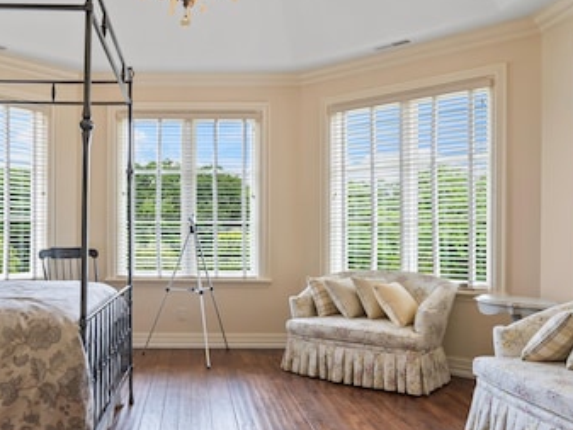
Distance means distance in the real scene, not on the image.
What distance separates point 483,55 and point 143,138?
122 inches

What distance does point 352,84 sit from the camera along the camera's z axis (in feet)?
18.1

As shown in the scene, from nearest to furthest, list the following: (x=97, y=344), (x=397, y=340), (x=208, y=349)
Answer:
1. (x=97, y=344)
2. (x=397, y=340)
3. (x=208, y=349)

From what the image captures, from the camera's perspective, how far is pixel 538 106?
4.71 m

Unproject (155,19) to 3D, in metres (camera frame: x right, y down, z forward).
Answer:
(-1.18, -1.74, 4.82)

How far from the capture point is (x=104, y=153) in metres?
5.27

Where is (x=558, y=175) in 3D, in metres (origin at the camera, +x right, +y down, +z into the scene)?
(1.94, -0.28, 4.47)

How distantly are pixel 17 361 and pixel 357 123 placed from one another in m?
4.15

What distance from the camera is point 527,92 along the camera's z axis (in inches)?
187

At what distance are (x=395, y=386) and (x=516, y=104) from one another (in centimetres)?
243

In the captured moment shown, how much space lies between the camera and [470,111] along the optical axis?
501 cm

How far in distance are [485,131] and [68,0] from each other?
3.62 meters

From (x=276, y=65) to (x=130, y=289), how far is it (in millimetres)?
2751

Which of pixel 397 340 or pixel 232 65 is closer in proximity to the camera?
pixel 397 340

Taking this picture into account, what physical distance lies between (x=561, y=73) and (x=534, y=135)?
1.57 feet

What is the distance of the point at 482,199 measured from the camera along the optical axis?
195 inches

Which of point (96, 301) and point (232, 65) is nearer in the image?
point (96, 301)

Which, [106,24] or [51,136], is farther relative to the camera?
[51,136]

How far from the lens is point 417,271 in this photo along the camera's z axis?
5.17 m

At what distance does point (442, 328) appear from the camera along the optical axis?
178 inches

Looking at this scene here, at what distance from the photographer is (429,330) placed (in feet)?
14.2

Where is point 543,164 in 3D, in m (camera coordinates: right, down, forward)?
(1.91, -0.38, 4.64)

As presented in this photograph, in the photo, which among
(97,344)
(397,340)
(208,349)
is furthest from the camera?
(208,349)
